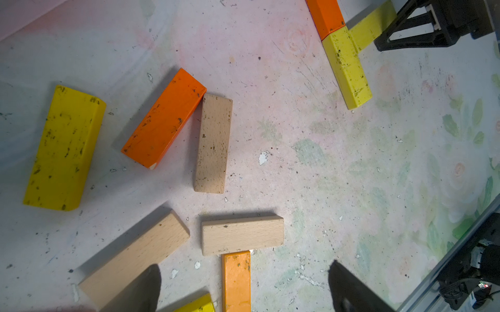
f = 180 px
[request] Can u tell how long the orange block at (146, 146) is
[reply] ~8.6 cm
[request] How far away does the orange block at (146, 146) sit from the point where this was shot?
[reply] ~15.3 cm
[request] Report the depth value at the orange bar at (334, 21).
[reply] ~20.5 cm
